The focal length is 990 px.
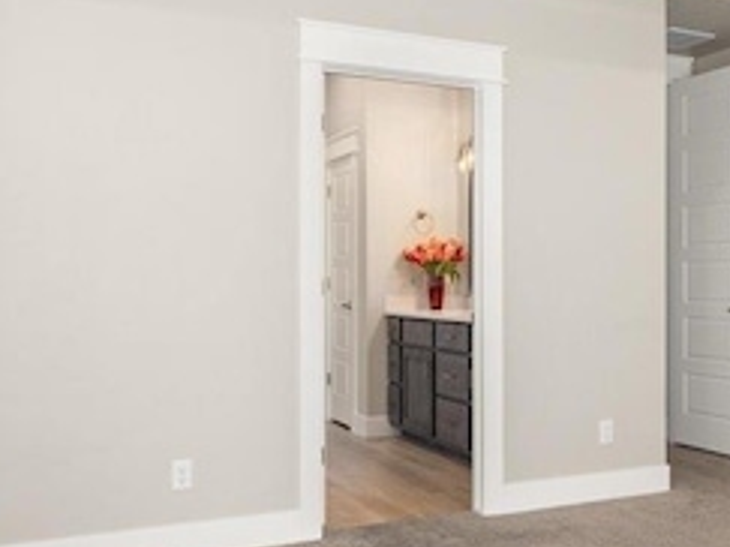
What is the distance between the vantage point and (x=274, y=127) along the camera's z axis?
432 centimetres

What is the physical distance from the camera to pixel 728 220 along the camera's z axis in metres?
5.63

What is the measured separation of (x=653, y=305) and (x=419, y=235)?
251cm

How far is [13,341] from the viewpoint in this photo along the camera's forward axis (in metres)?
4.02

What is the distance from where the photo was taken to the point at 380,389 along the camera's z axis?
7.12 meters

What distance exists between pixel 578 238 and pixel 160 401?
6.69 ft

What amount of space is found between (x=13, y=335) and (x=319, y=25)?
169 cm

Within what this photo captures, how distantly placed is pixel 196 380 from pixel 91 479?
0.51 metres

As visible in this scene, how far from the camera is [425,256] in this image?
6901 millimetres

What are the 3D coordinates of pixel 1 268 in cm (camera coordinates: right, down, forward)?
(-127, -2, 401)

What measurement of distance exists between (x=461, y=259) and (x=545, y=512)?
8.54 ft

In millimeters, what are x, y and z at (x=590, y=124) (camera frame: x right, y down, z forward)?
(1121, -743, 4827)

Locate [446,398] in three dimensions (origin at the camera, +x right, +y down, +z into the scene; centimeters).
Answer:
(51, 76, 611)

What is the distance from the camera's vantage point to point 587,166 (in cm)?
483

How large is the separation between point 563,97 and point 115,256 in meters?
2.14

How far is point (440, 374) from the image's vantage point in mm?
6193

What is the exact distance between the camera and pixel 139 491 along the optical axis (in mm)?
4142

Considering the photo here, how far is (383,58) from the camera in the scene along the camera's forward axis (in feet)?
14.5
